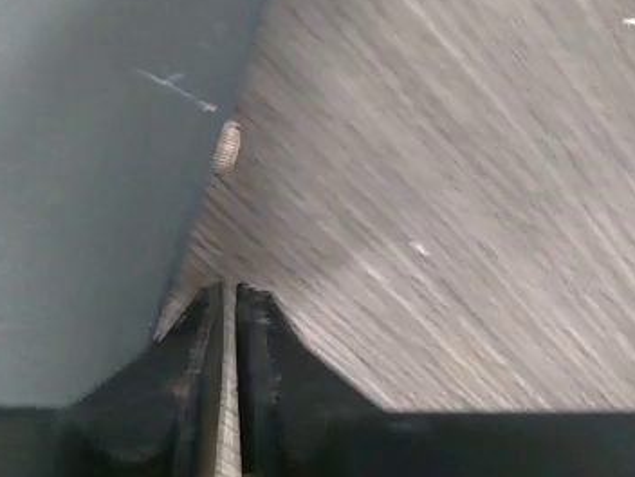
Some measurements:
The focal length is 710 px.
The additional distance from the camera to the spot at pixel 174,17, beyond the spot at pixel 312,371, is 29 millimetres.
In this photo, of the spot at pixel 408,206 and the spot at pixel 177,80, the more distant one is the spot at pixel 408,206.
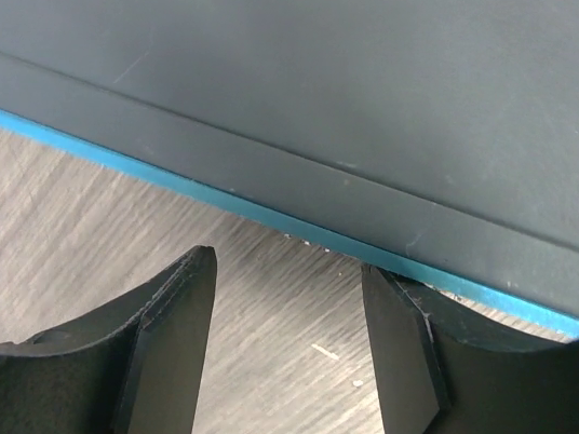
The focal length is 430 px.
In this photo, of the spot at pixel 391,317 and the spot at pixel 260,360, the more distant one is the spot at pixel 260,360.
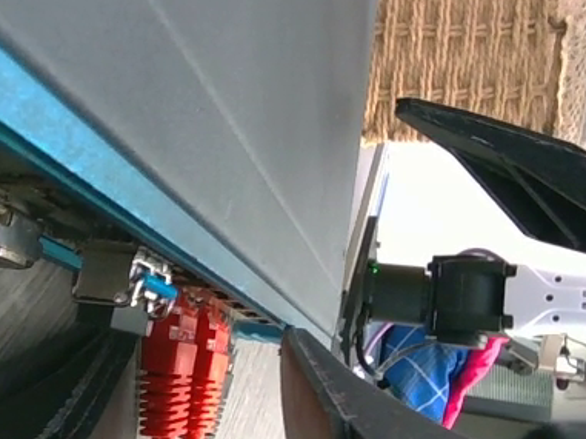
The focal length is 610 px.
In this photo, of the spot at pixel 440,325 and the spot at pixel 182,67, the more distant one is the spot at pixel 440,325.
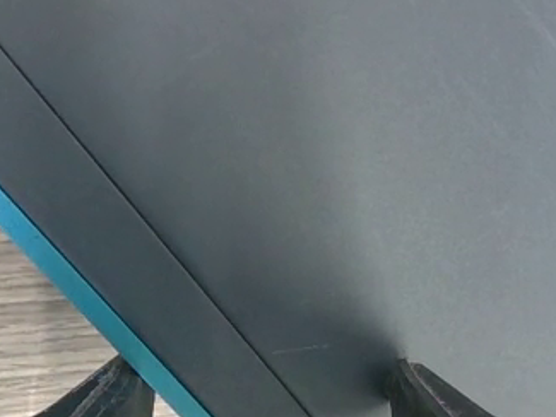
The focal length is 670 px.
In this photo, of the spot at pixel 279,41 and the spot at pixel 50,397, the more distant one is the spot at pixel 50,397.
